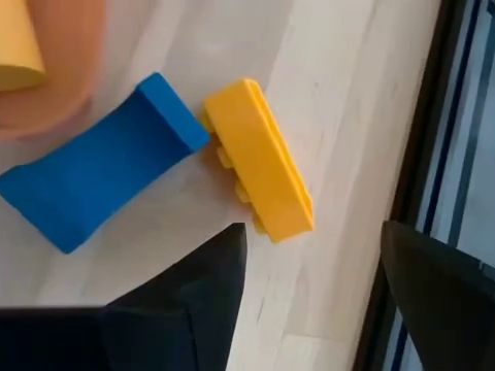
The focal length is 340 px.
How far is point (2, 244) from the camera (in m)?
0.120
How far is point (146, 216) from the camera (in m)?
0.144
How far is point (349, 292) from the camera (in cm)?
19.5
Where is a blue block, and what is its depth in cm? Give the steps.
Position in the image: (67, 190)
Edges: (27, 220), (179, 99)
Apparent size = √((179 − 27)² + (220 − 99)²) = 194 px
Actual size ≈ 6.4 cm
Depth = focal length × actual size / apparent size = 340 × 6.4 / 194 = 11.2 cm
